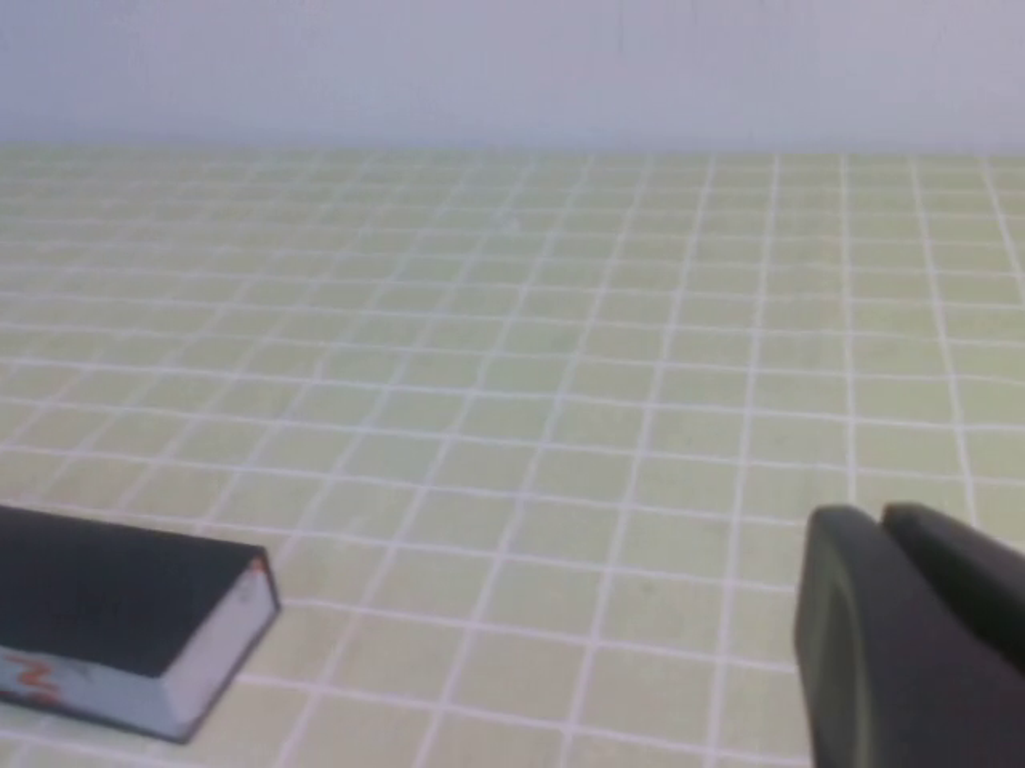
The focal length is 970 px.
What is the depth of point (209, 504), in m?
0.494
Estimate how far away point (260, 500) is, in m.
0.493
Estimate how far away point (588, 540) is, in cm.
44.4
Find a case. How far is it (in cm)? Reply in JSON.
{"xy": [111, 616], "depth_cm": 37.4}
